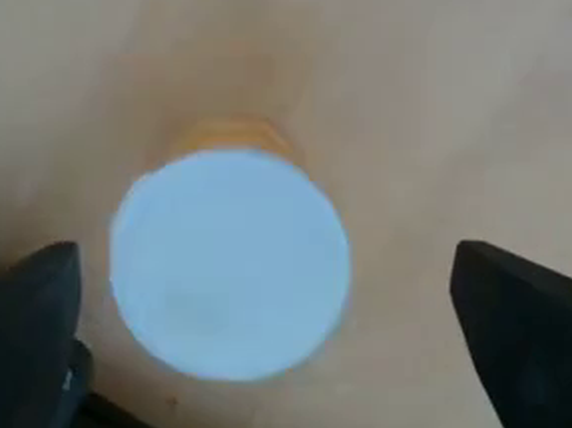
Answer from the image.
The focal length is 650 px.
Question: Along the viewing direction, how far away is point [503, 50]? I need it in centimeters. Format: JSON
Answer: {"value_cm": 18}

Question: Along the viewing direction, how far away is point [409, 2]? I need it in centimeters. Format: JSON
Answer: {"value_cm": 17}

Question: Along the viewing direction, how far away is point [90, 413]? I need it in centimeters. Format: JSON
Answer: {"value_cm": 19}

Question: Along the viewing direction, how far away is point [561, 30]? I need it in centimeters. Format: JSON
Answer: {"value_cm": 18}

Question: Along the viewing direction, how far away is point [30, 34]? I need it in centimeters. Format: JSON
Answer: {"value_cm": 17}

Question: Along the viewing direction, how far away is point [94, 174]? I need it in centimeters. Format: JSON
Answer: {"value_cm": 18}

